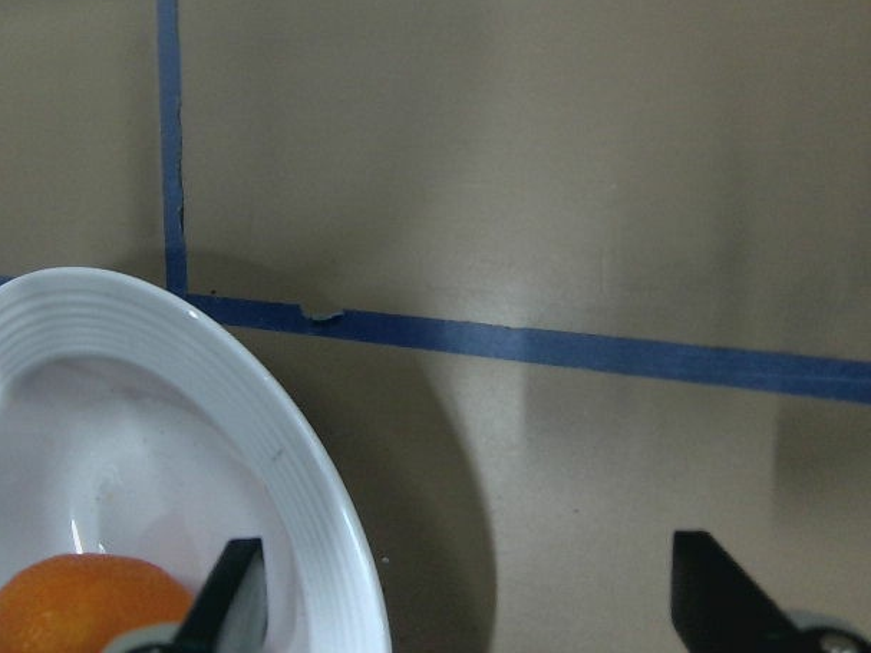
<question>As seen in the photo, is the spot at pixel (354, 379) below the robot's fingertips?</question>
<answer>No.</answer>
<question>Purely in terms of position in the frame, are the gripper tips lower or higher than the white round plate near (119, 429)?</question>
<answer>Lower.</answer>
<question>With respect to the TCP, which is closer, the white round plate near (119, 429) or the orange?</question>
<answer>The orange.</answer>
